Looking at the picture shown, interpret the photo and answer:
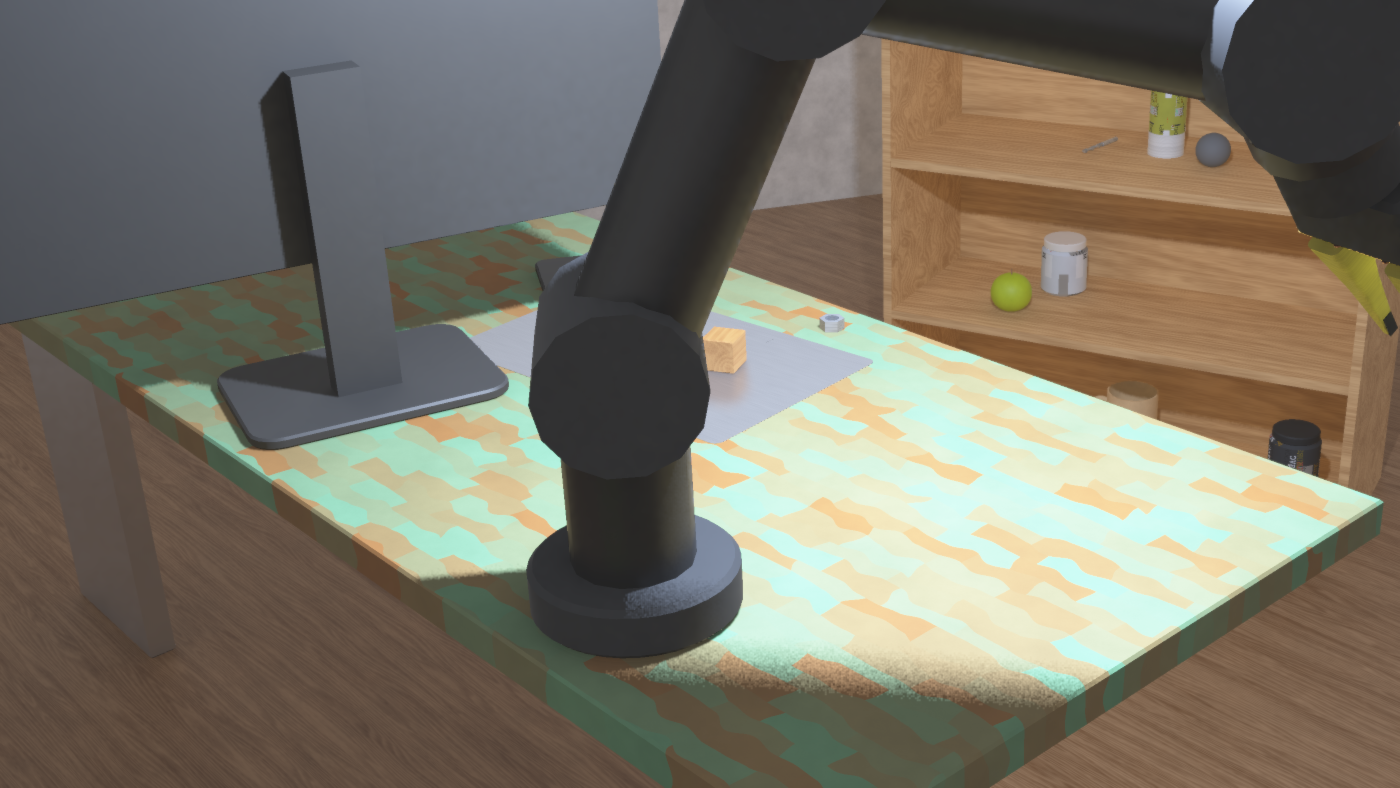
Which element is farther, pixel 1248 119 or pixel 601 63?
pixel 601 63

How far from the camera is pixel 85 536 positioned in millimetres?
2836

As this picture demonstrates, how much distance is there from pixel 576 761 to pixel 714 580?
143.6 cm

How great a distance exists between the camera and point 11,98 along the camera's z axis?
1279mm

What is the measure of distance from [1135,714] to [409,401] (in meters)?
1.443

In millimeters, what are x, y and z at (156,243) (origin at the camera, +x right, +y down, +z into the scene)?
(-425, -118, 1363)

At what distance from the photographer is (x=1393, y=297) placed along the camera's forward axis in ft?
9.440

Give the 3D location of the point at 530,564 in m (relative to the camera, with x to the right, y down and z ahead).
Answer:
(-0.110, 0.111, 1.130)

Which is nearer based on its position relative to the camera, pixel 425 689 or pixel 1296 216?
pixel 1296 216

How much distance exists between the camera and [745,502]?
1.264 meters

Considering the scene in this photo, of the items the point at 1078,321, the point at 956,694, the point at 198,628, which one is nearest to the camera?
the point at 956,694

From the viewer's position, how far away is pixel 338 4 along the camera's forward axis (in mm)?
1359

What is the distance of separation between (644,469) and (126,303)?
858 millimetres

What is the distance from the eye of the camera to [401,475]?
1333mm

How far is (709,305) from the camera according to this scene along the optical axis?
1043 millimetres

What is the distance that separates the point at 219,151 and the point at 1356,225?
83.7 centimetres

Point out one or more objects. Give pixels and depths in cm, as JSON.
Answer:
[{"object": "block", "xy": [725, 349], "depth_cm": 146.6}, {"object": "nut", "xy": [831, 323], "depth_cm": 154.2}]

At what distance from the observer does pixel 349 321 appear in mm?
1428
